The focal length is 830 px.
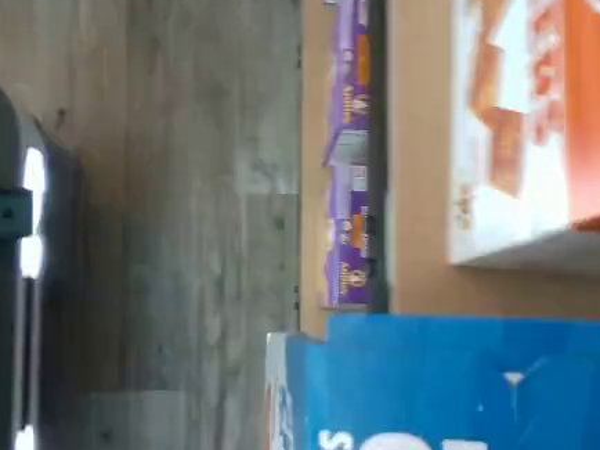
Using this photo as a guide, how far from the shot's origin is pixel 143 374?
1033 millimetres

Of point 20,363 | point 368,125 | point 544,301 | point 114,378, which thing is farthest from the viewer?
point 114,378

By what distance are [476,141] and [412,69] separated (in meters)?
0.065

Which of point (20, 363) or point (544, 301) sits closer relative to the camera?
point (544, 301)

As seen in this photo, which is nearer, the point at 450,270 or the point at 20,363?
the point at 450,270

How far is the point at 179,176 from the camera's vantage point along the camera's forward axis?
3.504 feet

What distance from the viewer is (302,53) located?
3.436 feet

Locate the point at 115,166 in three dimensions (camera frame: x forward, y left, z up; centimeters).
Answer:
(106.4, 23.5, 7.4)

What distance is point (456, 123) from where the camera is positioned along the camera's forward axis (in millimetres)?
332

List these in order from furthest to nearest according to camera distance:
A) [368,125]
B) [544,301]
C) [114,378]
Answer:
[114,378] → [368,125] → [544,301]

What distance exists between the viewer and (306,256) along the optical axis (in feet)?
3.297

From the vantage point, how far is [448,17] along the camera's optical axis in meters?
0.358

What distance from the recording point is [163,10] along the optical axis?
3.591 ft

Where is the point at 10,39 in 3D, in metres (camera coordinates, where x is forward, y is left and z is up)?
(1.077, 0.370, 0.237)

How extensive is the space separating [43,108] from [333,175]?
437mm

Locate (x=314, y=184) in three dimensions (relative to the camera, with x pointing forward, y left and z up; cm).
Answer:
(101.1, -1.8, 4.9)

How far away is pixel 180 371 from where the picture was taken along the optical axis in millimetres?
1036

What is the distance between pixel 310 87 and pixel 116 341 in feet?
1.293

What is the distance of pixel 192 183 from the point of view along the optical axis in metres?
1.068

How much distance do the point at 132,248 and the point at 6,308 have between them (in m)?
0.346

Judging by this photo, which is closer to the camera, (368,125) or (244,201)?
(368,125)

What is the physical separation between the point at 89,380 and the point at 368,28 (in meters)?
0.739

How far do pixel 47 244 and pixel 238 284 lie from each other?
0.242 meters
